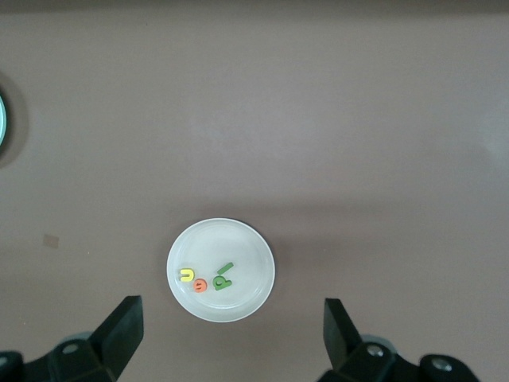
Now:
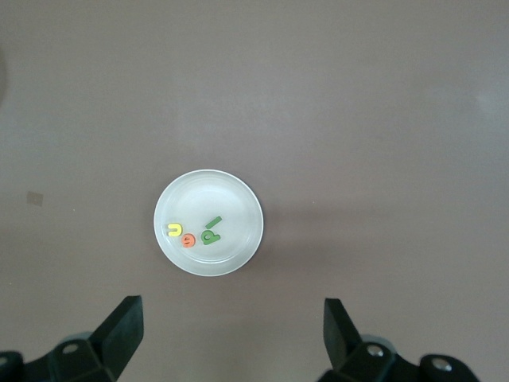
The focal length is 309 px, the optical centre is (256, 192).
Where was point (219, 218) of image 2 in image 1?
[231, 264]
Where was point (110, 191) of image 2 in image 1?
[124, 235]
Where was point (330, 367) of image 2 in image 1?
on the gripper
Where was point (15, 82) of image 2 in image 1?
[36, 130]
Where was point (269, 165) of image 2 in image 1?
[281, 213]
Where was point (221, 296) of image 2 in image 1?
[231, 341]
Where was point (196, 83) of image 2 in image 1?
[210, 133]
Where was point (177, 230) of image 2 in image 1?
[189, 275]
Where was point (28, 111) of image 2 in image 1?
[47, 157]
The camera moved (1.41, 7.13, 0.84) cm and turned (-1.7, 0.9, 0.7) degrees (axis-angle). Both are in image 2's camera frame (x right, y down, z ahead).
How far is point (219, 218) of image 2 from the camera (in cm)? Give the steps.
In image 1: (231, 264)
Lens distortion: small
Without the rotation = (231, 264) rotated by (1.7, -0.9, -0.7) degrees = (227, 255)
Disparity in y = 255 - 218 = 37 px
Pixels from centre = 255 - 192 = 63 px
Depth = (focal length * move down - pixels from centre * move ahead) / disparity = (309 * 7.13 - 63 * 0.84) / 37 = (2203.17 - 52.92) / 37 = 2150.25 / 37 = 58.1 cm
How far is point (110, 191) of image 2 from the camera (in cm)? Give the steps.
In image 1: (124, 235)
Lens distortion: small
Without the rotation = (124, 235) rotated by (1.7, -0.9, -0.7) degrees = (119, 228)
Disparity in y = 228 - 191 = 37 px
Pixels from centre = 228 - 192 = 36 px
Depth = (focal length * move down - pixels from centre * move ahead) / disparity = (309 * 7.13 - 36 * 0.84) / 37 = (2203.17 - 30.24) / 37 = 2172.93 / 37 = 58.7 cm
